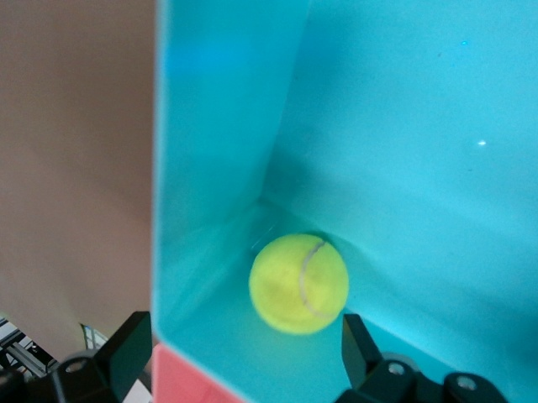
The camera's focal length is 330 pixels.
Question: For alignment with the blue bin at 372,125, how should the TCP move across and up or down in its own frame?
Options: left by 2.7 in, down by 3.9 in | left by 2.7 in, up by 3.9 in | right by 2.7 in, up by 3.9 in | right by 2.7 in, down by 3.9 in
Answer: right by 2.7 in, up by 3.9 in

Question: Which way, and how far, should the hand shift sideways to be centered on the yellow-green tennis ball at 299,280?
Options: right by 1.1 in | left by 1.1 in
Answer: right by 1.1 in

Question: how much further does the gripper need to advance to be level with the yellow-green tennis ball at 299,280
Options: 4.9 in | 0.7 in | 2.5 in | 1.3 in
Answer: 1.3 in

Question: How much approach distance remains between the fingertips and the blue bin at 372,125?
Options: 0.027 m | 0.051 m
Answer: 0.027 m

